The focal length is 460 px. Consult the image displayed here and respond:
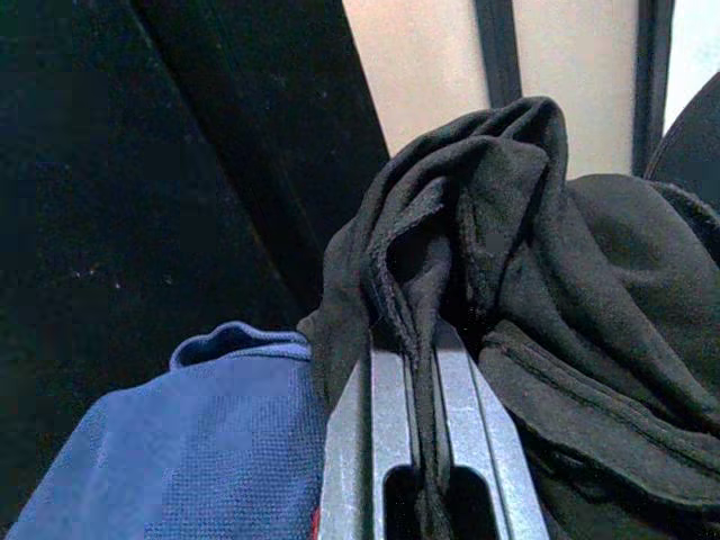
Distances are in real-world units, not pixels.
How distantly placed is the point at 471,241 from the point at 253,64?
0.24 m

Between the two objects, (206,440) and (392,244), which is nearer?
(392,244)

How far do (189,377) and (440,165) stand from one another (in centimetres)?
9.9

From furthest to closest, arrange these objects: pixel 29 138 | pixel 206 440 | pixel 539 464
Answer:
1. pixel 29 138
2. pixel 206 440
3. pixel 539 464

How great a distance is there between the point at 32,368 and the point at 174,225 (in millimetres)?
129

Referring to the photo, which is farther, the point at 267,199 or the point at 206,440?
the point at 267,199

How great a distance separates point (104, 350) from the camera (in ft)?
1.02

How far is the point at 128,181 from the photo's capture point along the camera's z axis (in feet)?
0.92

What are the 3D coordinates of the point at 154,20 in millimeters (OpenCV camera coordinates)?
(-116, -138, 259)

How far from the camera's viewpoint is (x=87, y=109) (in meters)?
0.26

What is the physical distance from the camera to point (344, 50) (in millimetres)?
317

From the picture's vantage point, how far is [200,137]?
0.957ft

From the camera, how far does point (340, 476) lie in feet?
0.21

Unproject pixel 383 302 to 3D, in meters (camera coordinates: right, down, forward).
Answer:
(0.005, 0.007, 0.089)

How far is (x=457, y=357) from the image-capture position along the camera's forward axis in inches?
3.37

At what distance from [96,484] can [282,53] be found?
0.868ft

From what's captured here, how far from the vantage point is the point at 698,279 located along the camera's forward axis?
0.10 meters

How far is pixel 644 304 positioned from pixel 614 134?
835 millimetres

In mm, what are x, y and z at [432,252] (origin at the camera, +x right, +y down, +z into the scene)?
(16, -2, 102)

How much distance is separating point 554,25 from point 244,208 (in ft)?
1.94

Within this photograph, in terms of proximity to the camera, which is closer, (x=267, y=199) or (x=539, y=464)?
(x=539, y=464)

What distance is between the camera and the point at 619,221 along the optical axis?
105mm

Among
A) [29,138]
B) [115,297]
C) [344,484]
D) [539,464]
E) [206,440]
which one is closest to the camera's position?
[344,484]
